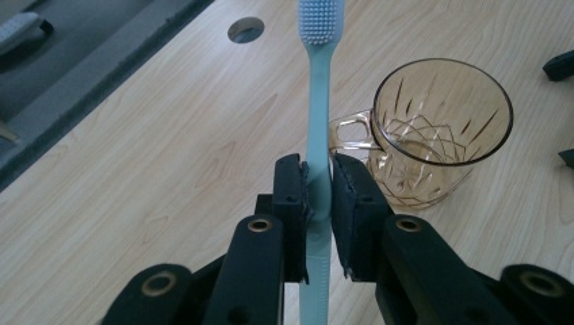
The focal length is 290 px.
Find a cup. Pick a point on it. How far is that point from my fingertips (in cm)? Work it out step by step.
Where the fingertips would meet: pixel (312, 182), depth ≈ 11.4 cm
Cup: pixel (437, 121), depth ≈ 23.8 cm
Ahead = object depth - fingertip depth = 23.8 - 11.4 = 12.4 cm
Right of the fingertips ≈ 11.3 cm
Down from the fingertips ≈ -4.1 cm
Straight-line distance = √(ahead² + right² + down²) = √(12.4² + 11.3² + (-4.1)²) = 17.3 cm
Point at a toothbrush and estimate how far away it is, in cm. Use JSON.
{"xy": [312, 30], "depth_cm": 9.7}
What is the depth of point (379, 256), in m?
0.08
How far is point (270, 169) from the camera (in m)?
0.28
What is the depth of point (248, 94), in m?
0.33
